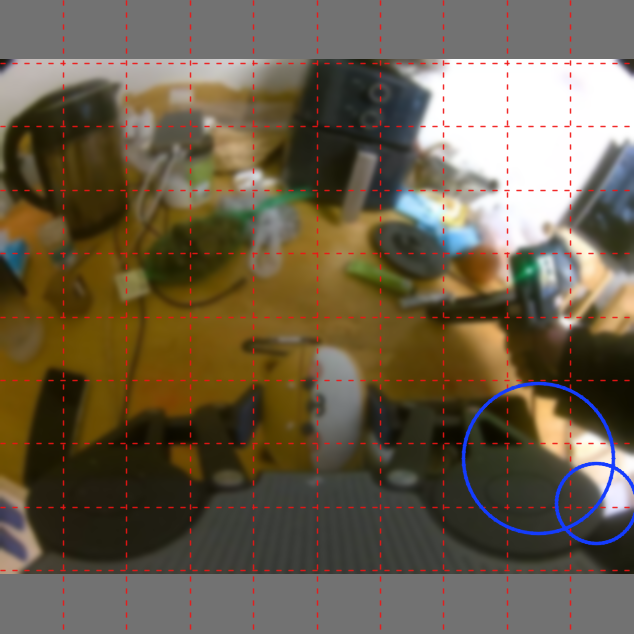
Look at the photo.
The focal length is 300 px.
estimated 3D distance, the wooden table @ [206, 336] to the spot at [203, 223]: 6.4 inches
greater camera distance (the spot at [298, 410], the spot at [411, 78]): The spot at [411, 78]
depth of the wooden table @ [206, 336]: 13.4 inches
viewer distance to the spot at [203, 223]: 14.8 inches
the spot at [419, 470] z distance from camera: 2.4 inches
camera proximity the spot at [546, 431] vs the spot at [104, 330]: The spot at [104, 330]
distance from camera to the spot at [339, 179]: 19.0 inches
